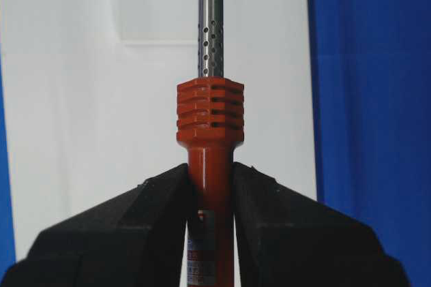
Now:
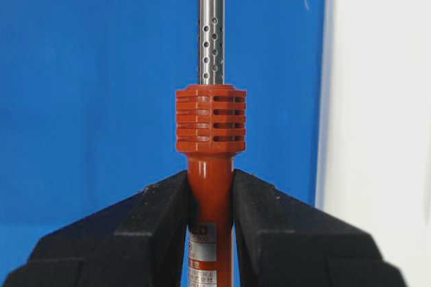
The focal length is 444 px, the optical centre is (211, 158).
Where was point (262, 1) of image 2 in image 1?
out of view
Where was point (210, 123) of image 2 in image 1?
moved
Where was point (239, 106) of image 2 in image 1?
moved
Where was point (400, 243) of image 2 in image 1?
[101, 85]
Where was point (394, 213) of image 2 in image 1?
[90, 55]
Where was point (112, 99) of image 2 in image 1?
out of view
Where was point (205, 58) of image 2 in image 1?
moved
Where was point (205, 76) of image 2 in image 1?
moved
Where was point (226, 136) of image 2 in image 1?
moved
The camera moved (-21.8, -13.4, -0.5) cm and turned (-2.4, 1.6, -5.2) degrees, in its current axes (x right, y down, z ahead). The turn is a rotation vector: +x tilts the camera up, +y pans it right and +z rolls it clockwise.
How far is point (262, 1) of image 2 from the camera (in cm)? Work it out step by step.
In image 1: out of view, so can't triangulate
Depth by eye ~ 29.7 cm
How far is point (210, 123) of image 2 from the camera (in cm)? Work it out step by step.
In image 1: it moved, so can't triangulate
Depth by eye ~ 14.0 cm
